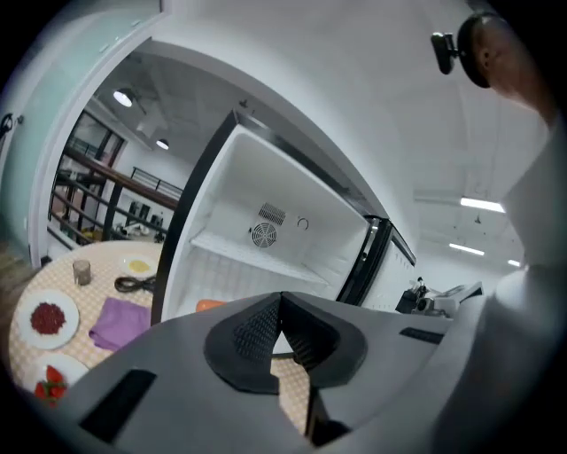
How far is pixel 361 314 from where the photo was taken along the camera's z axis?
61 millimetres

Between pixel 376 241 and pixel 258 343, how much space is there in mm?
324

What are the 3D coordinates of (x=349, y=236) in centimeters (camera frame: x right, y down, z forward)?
(18.6, 2.7, 34.1)

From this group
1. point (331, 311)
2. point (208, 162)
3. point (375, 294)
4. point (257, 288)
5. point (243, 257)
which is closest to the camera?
point (331, 311)

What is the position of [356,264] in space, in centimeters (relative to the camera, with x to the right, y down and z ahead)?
(18.9, 9.6, 30.4)

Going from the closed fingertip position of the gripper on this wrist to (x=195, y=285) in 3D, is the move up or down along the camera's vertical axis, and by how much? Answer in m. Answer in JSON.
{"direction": "down", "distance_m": 0.107}

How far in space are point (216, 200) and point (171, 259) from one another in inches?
7.57

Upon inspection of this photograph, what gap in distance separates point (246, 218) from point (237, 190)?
77mm

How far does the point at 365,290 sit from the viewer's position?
0.276 metres

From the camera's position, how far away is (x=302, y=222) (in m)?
0.416

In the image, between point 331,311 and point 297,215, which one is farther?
point 297,215

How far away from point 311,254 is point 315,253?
0.019 m

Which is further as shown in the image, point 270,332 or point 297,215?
point 297,215

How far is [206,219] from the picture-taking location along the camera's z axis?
0.967 feet

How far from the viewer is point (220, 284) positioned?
33.6 centimetres

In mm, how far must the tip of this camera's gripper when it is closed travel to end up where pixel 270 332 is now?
40

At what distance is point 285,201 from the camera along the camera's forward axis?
0.361m

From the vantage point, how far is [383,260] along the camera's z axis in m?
0.281

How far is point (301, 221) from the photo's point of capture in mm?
414

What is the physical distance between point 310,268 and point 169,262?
1.248 ft

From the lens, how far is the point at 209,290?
323 millimetres

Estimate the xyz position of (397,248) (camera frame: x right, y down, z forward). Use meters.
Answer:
(0.330, 0.063, 0.309)

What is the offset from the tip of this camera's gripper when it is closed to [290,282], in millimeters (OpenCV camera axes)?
(21, 136, 323)

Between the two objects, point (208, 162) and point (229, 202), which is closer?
point (208, 162)

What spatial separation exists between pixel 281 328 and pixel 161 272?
0.184 m

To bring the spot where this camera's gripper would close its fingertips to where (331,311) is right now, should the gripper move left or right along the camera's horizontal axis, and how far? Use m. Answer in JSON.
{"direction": "right", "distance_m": 0.021}

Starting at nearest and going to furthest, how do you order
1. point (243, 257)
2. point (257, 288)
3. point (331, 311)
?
point (331, 311), point (243, 257), point (257, 288)
